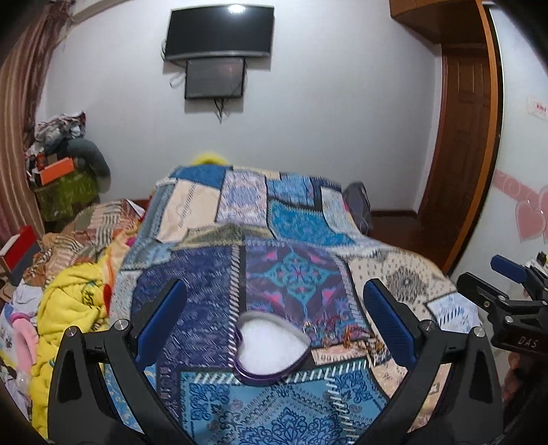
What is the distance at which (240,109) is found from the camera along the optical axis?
1.31 m

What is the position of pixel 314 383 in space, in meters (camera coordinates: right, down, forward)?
(0.048, 0.200, 0.198)

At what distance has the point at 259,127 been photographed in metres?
1.39

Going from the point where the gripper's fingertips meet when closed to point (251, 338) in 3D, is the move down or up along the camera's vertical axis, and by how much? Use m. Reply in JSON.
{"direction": "down", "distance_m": 0.113}

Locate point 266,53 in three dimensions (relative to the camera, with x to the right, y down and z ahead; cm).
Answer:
(-6.0, -111.0, 107.0)

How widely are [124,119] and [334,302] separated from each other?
1717mm

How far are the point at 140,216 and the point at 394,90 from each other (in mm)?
2077

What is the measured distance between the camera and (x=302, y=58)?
46.25 inches

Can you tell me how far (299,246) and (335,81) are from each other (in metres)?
1.45

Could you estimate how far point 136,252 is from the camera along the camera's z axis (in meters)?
0.41

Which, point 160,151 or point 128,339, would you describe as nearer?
point 128,339

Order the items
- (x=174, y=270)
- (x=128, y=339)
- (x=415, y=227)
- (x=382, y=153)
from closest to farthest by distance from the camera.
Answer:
(x=128, y=339)
(x=174, y=270)
(x=382, y=153)
(x=415, y=227)

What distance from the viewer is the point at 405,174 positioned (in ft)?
5.88

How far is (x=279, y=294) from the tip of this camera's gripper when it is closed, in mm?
221

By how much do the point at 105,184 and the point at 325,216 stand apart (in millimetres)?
1710

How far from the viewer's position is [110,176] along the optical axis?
1301 millimetres

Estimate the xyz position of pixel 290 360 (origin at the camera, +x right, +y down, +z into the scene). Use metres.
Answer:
(0.018, 0.160, 0.201)

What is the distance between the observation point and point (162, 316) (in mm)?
78

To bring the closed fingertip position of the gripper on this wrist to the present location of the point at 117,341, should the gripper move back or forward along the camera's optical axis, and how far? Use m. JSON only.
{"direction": "back", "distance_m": 0.078}

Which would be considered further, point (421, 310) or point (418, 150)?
point (418, 150)

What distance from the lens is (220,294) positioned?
316 mm

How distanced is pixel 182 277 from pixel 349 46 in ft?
6.00

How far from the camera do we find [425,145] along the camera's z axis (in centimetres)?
166.7

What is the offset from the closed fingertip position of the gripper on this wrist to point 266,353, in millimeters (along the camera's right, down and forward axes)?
(-10, 121, 82)

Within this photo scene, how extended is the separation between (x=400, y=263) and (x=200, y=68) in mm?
1476

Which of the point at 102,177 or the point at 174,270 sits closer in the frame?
the point at 174,270

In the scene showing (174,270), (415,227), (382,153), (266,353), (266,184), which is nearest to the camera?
(266,353)
